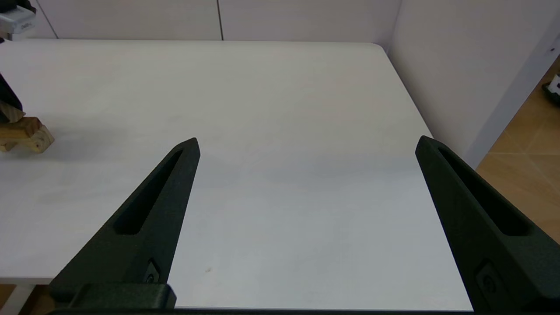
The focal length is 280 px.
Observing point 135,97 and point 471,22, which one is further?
point 135,97

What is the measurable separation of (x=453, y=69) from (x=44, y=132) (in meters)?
0.586

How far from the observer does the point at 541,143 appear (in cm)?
155.6

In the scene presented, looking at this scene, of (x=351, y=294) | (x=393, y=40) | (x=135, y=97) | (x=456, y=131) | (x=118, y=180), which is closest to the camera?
(x=351, y=294)

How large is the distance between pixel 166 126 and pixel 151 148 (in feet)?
0.171

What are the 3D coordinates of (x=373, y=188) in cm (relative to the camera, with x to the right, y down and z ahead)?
(11.4, 3.4, 34.7)

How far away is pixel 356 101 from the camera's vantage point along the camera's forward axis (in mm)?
492

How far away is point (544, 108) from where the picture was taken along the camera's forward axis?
180.8 cm

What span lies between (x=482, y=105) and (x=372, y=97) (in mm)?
181

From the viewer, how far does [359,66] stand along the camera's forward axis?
0.596 meters

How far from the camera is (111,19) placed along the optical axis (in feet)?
2.080

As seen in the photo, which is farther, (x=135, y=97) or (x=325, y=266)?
(x=135, y=97)

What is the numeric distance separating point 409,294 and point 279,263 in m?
0.121

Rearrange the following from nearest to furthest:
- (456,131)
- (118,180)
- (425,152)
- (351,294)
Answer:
(425,152), (351,294), (118,180), (456,131)

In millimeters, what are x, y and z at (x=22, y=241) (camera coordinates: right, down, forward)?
(-264, 83, 287)

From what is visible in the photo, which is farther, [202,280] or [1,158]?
[1,158]

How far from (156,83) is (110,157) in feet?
0.675

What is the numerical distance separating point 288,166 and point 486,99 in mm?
258

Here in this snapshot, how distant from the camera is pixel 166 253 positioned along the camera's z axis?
8.6cm

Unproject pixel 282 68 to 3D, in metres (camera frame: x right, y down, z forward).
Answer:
(0.004, -0.192, 0.583)

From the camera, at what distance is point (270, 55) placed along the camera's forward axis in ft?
2.044

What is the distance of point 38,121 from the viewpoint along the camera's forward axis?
37.0 cm

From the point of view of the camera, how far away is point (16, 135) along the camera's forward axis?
14.00 inches
